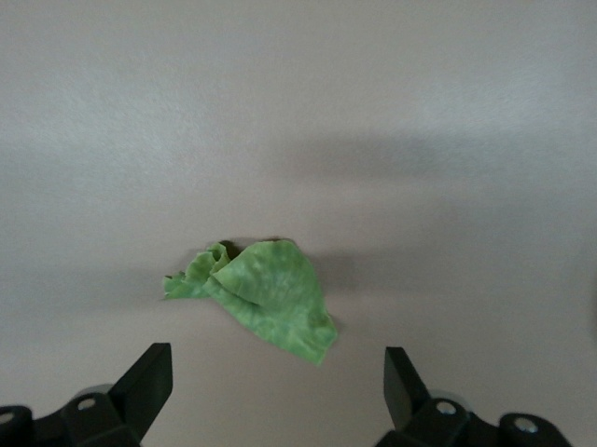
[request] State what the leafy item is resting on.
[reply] It is lying on a plain, pale grey surface.
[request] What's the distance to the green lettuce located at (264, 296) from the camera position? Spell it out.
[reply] ten inches
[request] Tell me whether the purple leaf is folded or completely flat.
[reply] It's folded, but green, not purple.
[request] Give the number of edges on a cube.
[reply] A cube has 12 edges.
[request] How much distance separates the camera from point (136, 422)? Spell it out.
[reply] five inches
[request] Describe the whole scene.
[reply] A single crumpled green leaf that looks like lettuce lies on a plain, pale grey surface with soft shadows and reflections. Two black gripper fingers reach in from the bottom corners of the view.
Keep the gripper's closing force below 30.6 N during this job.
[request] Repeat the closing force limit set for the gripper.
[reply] 30.6 N
